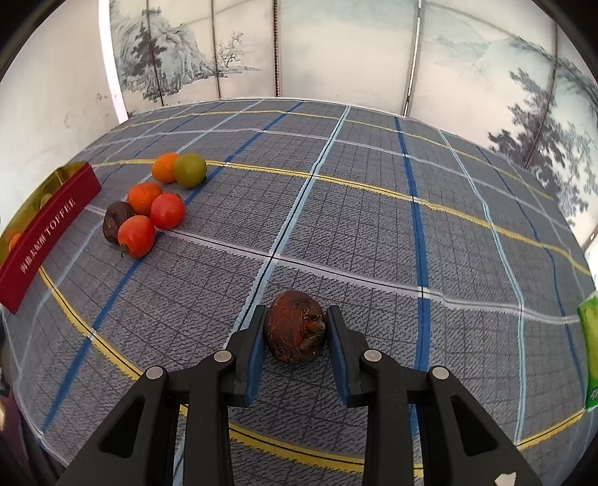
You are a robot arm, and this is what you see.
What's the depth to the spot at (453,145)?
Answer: Approx. 32 cm
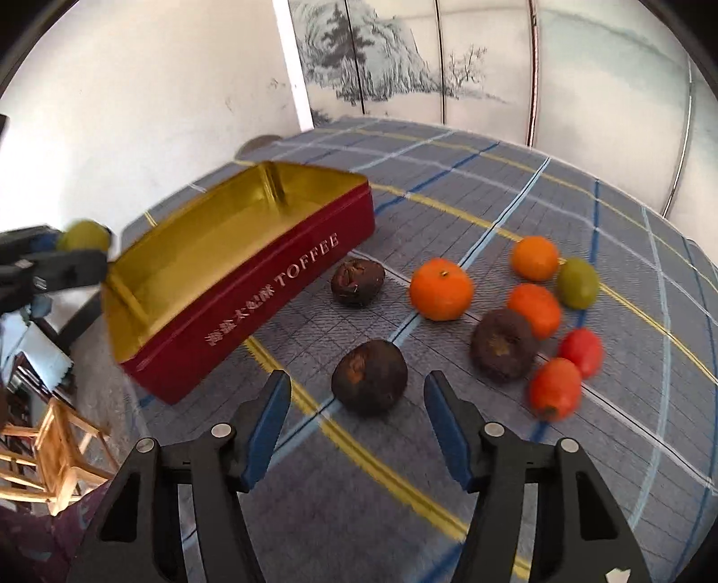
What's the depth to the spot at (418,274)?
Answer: Approx. 17 cm
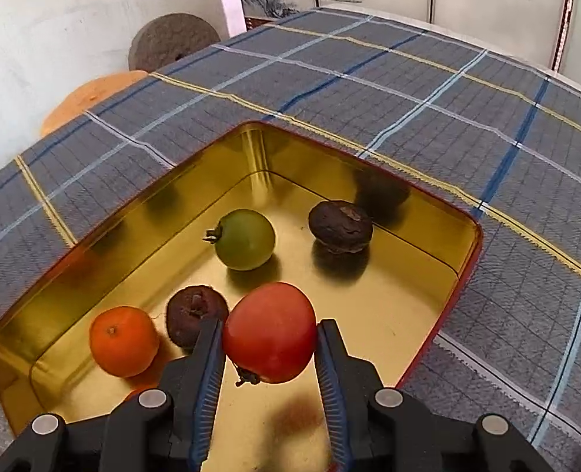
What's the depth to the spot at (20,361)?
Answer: Approx. 17 cm
